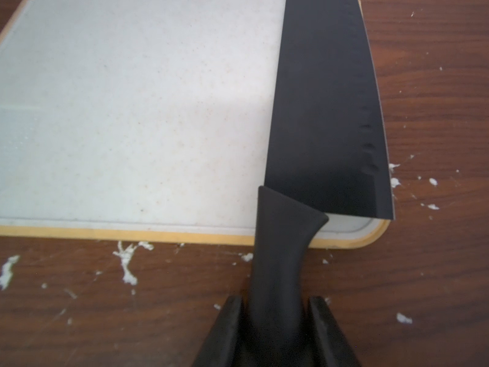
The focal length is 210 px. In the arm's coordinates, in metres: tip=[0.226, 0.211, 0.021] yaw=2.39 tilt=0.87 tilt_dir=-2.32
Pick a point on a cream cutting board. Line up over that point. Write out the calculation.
Cream cutting board: pixel (125, 111)
Going straight down, the gripper lands at: (267, 300)
Offset right in the image ~ -0.092 m
Offset up in the image ~ 0.100 m
Image right, in the arm's axes = (cos(yaw), sin(yaw)) = (cos(2.39), sin(2.39)) = (-0.731, 0.683)
Image up, in the arm's axes = (-sin(yaw), cos(yaw)) = (-0.683, -0.731)
Move = offset right * image right + offset up * image up = -0.092 * (-0.731, 0.683) + 0.100 * (-0.683, -0.731) = (-0.001, -0.136) m
Target = tip + move = (0.226, 0.211) + (-0.001, -0.136) = (0.225, 0.075) m
Distance to move = sqrt((-0.001)**2 + (-0.136)**2) = 0.136 m
Lined up before the move (within 0.02 m)? 0.136 >= 0.02, so no
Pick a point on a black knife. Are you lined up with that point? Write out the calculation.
Black knife: pixel (325, 111)
Going straight down, the gripper lands at: (267, 300)
Offset right in the image ~ 0.034 m
Offset up in the image ~ 0.095 m
Image right, in the arm's axes = (cos(yaw), sin(yaw)) = (cos(2.39), sin(2.39)) = (-0.731, 0.683)
Image up, in the arm's axes = (-sin(yaw), cos(yaw)) = (-0.683, -0.731)
Move = offset right * image right + offset up * image up = 0.034 * (-0.731, 0.683) + 0.095 * (-0.683, -0.731) = (-0.090, -0.046) m
Target = tip + move = (0.226, 0.211) + (-0.090, -0.046) = (0.136, 0.165) m
Distance to move = sqrt((-0.090)**2 + (-0.046)**2) = 0.101 m
Lined up (within 0.02 m)? 0.101 >= 0.02, so no
